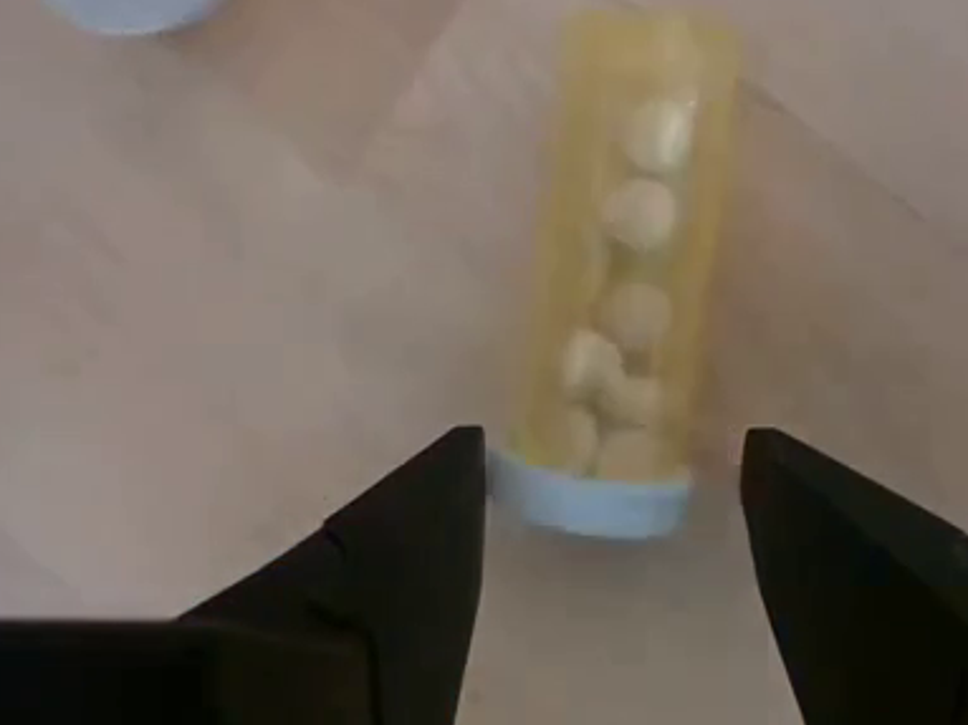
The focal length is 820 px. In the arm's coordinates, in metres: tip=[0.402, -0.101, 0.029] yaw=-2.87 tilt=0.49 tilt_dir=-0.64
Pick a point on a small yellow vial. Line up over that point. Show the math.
Small yellow vial: at (630, 274)
Going straight down, the gripper lands at: (619, 457)
Gap right in the image ~ 0.001 m
Gap up in the image ~ 0.027 m
Image right, in the arm's axes = (cos(yaw), sin(yaw)) = (cos(-2.87), sin(-2.87)) = (-0.963, -0.268)
Image up, in the arm's axes = (-sin(yaw), cos(yaw)) = (0.268, -0.963)
Move = gap right * image right + gap up * image up = 0.001 * (-0.963, -0.268) + 0.027 * (0.268, -0.963) = (0.006, -0.026) m
New position = tip + move = (0.402, -0.101) + (0.006, -0.026) = (0.408, -0.127) m
Distance to move = sqrt(0.006**2 + (-0.026)**2) = 0.027 m
Already lined up (within 0.02 m)? 0.027 >= 0.02, so no
